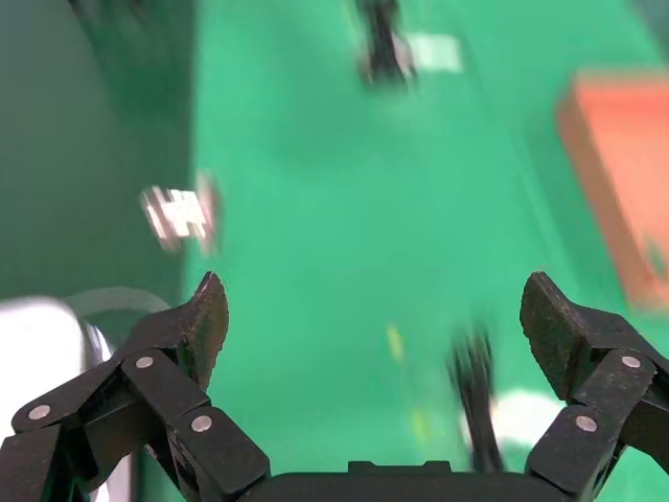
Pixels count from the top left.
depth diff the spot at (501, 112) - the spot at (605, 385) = 43.8 centimetres
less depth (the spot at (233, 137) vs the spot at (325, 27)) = the spot at (233, 137)
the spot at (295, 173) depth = 46.8 centimetres
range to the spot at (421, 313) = 39.6 centimetres
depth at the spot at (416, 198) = 45.9 centimetres
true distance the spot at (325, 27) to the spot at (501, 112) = 25.2 centimetres
